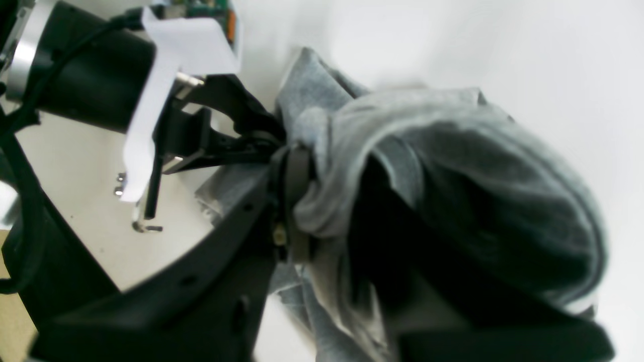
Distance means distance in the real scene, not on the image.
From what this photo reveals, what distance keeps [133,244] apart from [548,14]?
0.424 m

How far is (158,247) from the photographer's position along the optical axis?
26.0 centimetres

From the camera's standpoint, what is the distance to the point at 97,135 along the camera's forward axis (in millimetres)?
292

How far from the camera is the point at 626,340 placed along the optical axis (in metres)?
0.187

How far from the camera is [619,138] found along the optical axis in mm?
205

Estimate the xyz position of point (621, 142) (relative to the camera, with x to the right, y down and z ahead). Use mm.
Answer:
(226, -30, 204)

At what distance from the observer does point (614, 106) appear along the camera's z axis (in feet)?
0.685

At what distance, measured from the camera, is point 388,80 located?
243 mm

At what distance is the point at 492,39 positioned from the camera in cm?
23.1

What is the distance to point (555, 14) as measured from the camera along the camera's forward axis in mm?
226

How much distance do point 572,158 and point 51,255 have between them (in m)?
0.485

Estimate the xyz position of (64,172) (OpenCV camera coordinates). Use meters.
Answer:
(-0.278, -0.009, 0.293)

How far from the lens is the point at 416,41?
24.3cm

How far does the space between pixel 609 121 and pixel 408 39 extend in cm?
16.9

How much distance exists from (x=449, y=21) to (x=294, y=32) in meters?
0.140

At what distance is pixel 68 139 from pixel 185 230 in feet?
0.595

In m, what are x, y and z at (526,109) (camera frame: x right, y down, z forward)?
(0.163, -0.058, 0.219)

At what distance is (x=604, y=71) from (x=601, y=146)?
0.062m
